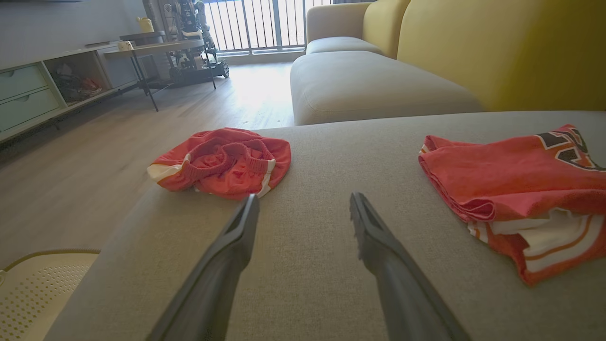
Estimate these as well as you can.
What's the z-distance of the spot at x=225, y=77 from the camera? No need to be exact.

112 inches

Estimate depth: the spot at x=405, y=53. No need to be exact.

53 inches

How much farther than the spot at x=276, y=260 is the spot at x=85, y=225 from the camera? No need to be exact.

25 inches

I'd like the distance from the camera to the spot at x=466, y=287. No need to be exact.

7 inches

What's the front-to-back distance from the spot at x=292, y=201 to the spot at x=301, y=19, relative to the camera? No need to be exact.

123 inches

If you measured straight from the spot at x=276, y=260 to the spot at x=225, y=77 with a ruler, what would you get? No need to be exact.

118 inches

